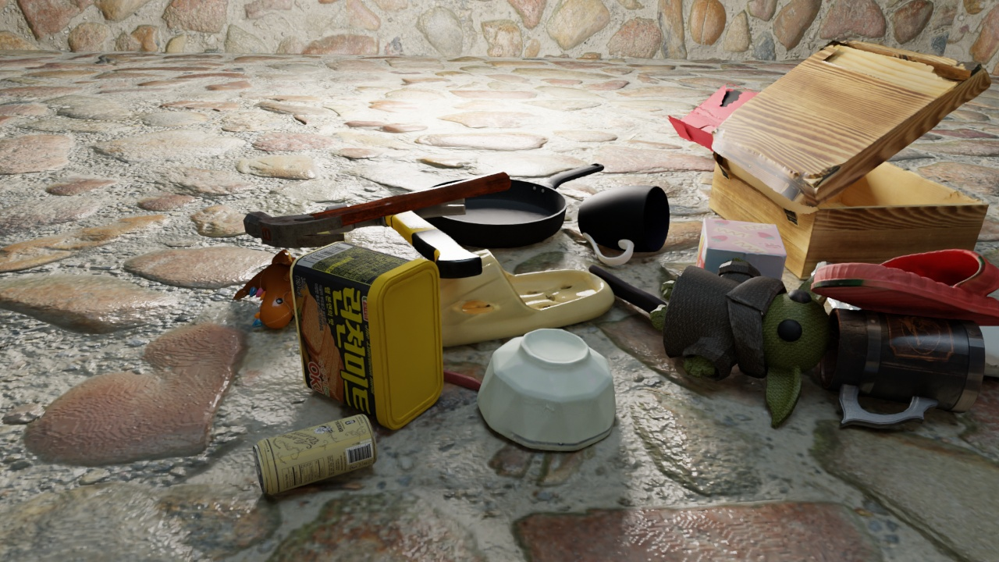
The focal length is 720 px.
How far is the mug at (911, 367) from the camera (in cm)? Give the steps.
Edges: (819, 367), (984, 367)
Actual span across the view ≈ 14.1 cm
Span in pixels = 984 − 819 = 165 px
Distance = focal length × actual span ÷ span in pixels = 720 × 14.1 ÷ 165 = 61.5 cm
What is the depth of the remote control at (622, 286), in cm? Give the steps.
Edges: (589, 265), (665, 304)
Actual span across the view ≈ 9.1 cm
Span in pixels = √((665 − 589)² + (304 − 265)²) = 85 px
Distance = focal length × actual span ÷ span in pixels = 720 × 9.1 ÷ 85 = 77.1 cm
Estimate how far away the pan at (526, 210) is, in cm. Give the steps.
Edges: (427, 220), (603, 166)
Actual span across the view ≈ 26.8 cm
Span in pixels = √((603 − 427)² + (220 − 166)²) = 184 px
Distance = focal length × actual span ÷ span in pixels = 720 × 26.8 ÷ 184 = 104.9 cm
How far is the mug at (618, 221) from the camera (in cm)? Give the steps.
Edges: (577, 224), (669, 224)
Actual span across the view ≈ 11.7 cm
Span in pixels = 669 − 577 = 92 px
Distance = focal length × actual span ÷ span in pixels = 720 × 11.7 ÷ 92 = 91.6 cm
